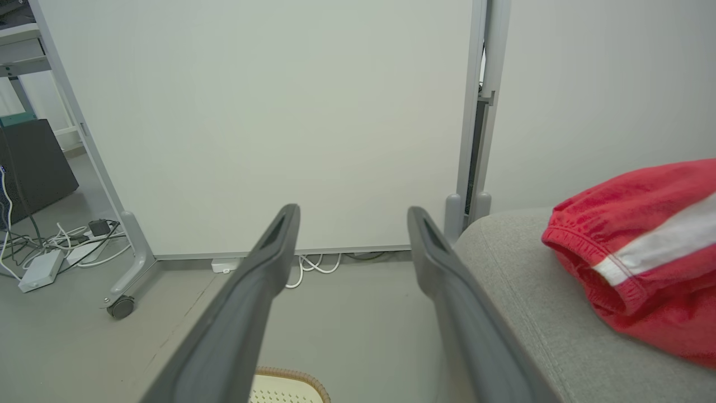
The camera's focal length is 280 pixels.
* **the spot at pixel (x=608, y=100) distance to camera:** 60.1 cm
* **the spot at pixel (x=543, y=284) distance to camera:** 29.4 cm
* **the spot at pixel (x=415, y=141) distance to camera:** 67.3 cm
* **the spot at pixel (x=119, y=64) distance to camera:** 61.2 cm
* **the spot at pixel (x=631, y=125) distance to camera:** 62.2 cm
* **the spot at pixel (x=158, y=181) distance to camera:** 74.4 cm
